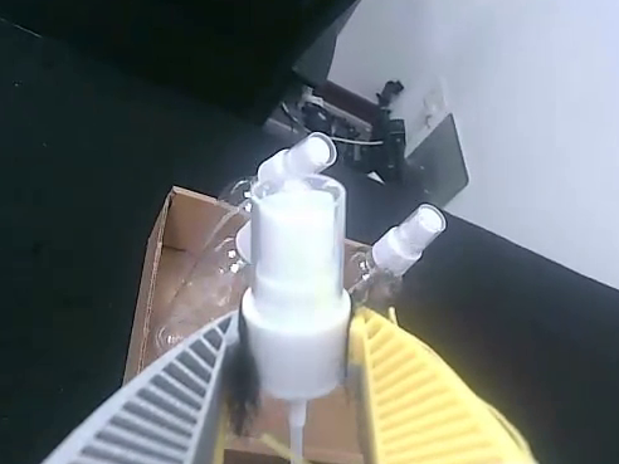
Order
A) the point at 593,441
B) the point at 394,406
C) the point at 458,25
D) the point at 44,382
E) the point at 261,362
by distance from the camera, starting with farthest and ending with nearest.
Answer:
the point at 458,25 → the point at 593,441 → the point at 44,382 → the point at 261,362 → the point at 394,406

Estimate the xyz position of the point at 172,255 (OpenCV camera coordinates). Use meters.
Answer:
(-0.090, 0.016, 0.377)

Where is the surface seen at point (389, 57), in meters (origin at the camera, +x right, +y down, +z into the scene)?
(0.253, -0.553, 1.790)

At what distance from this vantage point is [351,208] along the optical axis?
0.506m

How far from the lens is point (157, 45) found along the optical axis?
0.639m

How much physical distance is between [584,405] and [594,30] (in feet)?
2.692

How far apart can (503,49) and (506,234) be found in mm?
472

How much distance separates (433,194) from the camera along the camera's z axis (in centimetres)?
144.2

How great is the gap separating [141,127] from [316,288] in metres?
0.356

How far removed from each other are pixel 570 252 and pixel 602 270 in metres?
0.077

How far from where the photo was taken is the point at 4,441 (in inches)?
10.74

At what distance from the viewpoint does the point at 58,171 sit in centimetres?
37.6

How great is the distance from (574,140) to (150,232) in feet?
2.950

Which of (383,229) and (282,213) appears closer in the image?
(282,213)

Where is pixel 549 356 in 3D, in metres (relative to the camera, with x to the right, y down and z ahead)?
(0.221, 0.115, 0.526)

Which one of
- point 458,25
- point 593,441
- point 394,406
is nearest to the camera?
point 394,406

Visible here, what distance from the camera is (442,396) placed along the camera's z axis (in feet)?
0.322

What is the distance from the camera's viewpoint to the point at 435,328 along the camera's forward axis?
0.470 metres

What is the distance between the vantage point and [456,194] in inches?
53.04

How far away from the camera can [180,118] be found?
1.514 ft

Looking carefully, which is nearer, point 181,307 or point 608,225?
point 181,307

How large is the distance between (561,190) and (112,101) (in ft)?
2.808

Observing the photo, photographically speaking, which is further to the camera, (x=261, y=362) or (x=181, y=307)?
(x=181, y=307)
